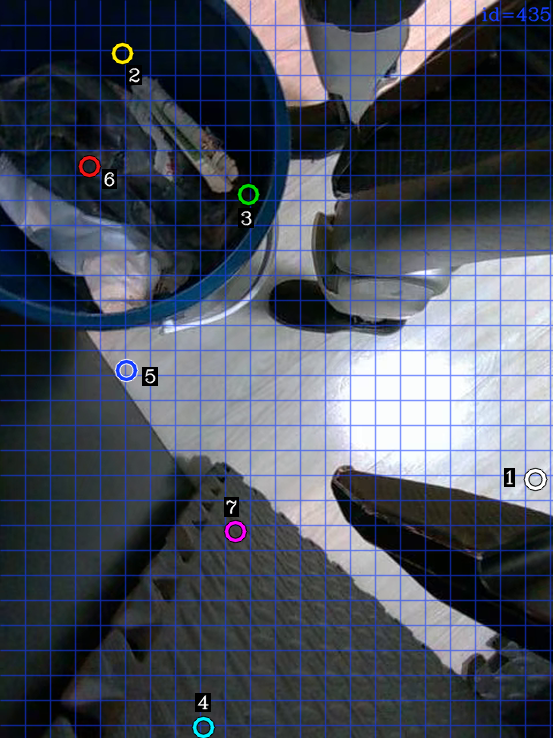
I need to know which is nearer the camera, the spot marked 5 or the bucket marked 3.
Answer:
The bucket marked 3.
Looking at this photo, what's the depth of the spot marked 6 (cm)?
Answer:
Around 43.3 centimeters.
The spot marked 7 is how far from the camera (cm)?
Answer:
Around 45.4 centimeters.
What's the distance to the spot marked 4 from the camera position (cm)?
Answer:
Around 21.1 centimeters.
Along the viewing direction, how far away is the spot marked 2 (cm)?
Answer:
Around 44.7 centimeters.
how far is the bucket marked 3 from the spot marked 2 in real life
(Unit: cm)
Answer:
Around 17.3 centimeters.
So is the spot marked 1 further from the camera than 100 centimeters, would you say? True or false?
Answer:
False.
